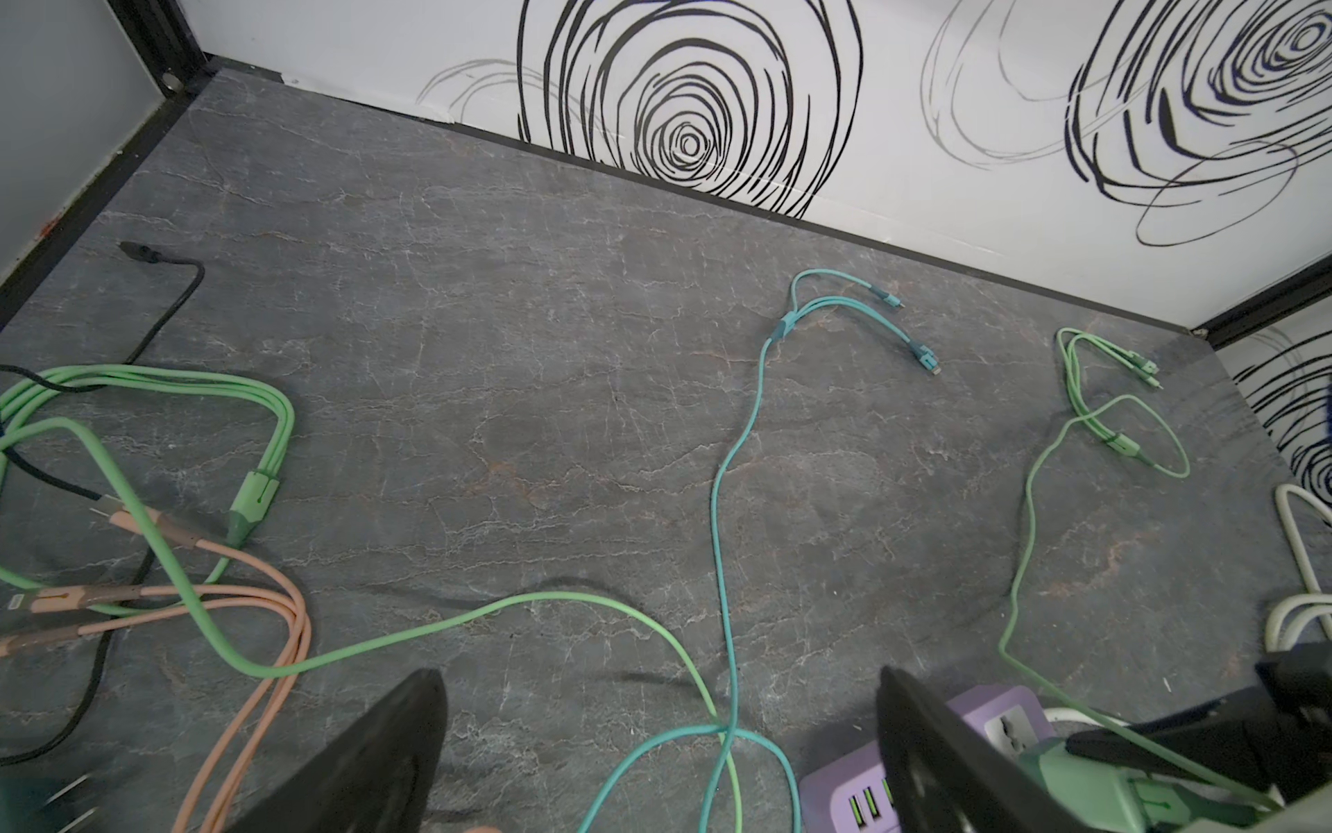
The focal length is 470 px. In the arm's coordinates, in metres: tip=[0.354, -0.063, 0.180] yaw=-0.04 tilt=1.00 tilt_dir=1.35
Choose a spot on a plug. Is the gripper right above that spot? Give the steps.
Plug: at (141, 253)
Where the gripper would land: (563, 697)
Offset right in the picture ≈ -0.274 m
Offset up in the picture ≈ 0.221 m
Picture right, in the arm's axes = (cos(yaw), sin(yaw)) = (cos(-0.04), sin(-0.04)) = (0.999, -0.040)
Picture up, in the arm's axes = (-sin(yaw), cos(yaw)) = (0.040, 0.999)
Move = offset right · picture right + offset up · picture up = -0.274 · (0.999, -0.040) + 0.221 · (0.040, 0.999) = (-0.265, 0.232) m
Goal = tip + move = (0.354, -0.063) + (-0.265, 0.232) = (0.089, 0.169) m
Length of the move = √((-0.265)² + 0.232²) = 0.352 m
Lined up (within 0.02 m)? 0.352 ≥ 0.02, so no
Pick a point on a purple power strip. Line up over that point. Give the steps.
Purple power strip: at (843, 793)
Where the gripper would land: (563, 697)
Offset right in the picture ≈ 0.141 m
Offset up in the picture ≈ -0.040 m
Picture right, in the arm's axes = (cos(yaw), sin(yaw)) = (cos(-0.04), sin(-0.04)) = (0.999, -0.040)
Picture up, in the arm's axes = (-sin(yaw), cos(yaw)) = (0.040, 0.999)
Move = offset right · picture right + offset up · picture up = 0.141 · (0.999, -0.040) + (-0.040) · (0.040, 0.999) = (0.139, -0.046) m
Goal = tip + move = (0.354, -0.063) + (0.139, -0.046) = (0.493, -0.109) m
Length of the move = √(0.139² + (-0.046)²) = 0.146 m
Lined up before the move (within 0.02 m)? 0.146 ≥ 0.02, so no
